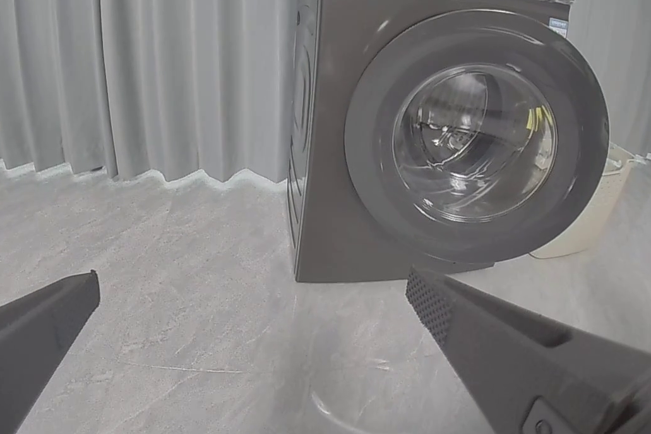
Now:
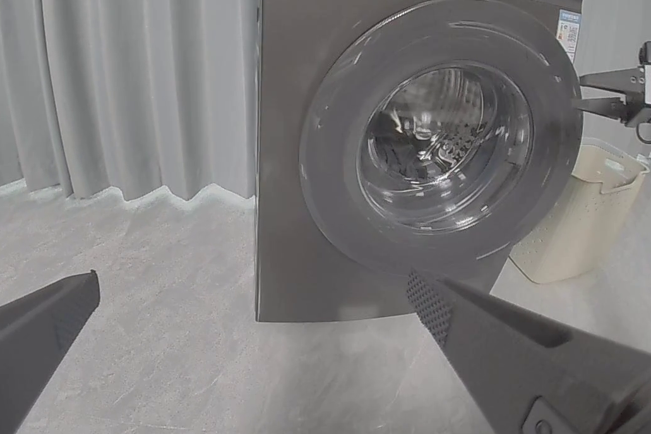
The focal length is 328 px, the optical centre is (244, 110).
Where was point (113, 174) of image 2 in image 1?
[155, 158]
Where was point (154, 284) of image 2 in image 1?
[201, 253]
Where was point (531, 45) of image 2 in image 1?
[526, 46]
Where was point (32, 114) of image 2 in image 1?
[81, 102]
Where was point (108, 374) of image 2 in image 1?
[168, 329]
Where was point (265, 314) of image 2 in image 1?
[304, 276]
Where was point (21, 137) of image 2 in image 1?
[69, 123]
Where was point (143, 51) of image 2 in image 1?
[188, 47]
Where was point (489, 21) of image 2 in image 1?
[492, 27]
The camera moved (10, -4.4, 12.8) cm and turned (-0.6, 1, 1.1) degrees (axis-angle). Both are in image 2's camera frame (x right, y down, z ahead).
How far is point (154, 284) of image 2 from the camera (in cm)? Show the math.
Match in image 1: (201, 253)
Lens distortion: too large to triangulate
Depth ≈ 78.0 cm
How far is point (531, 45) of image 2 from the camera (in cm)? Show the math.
Match in image 1: (526, 46)
Lens distortion: too large to triangulate
Depth ≈ 44.2 cm
